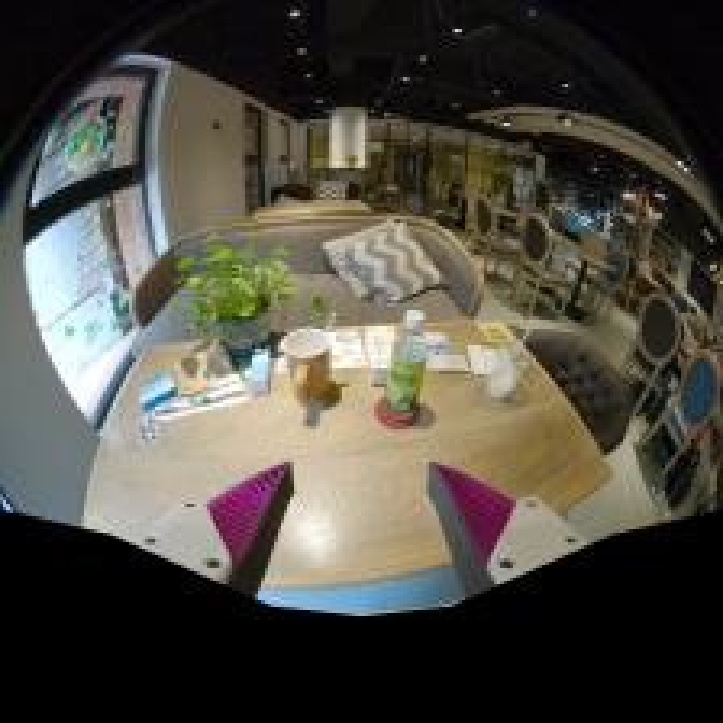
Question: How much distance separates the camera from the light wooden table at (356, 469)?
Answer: ~455 mm.

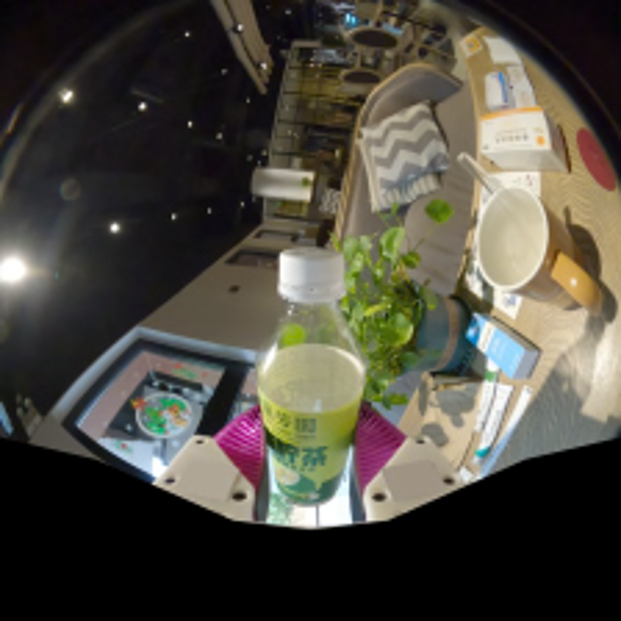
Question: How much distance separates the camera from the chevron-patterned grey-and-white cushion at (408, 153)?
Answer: ~811 mm.

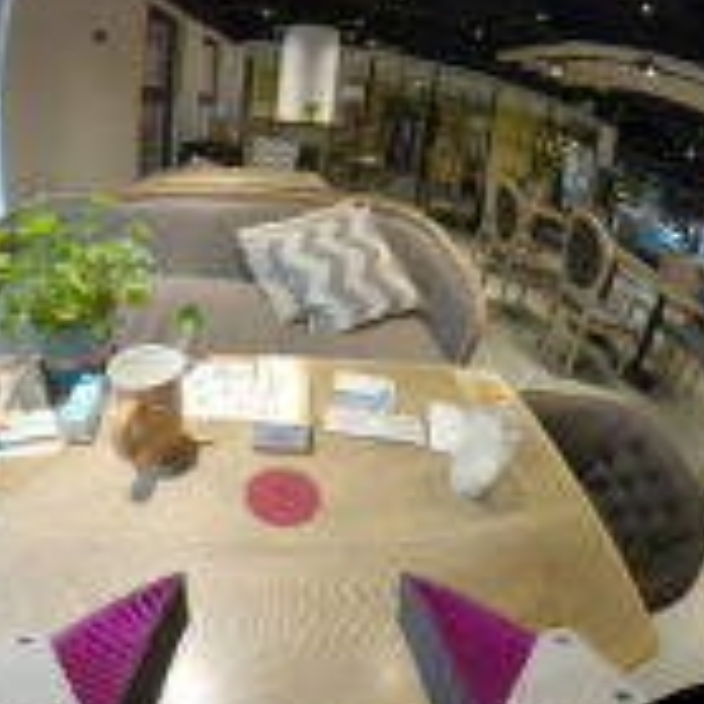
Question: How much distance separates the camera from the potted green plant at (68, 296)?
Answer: ~509 mm.

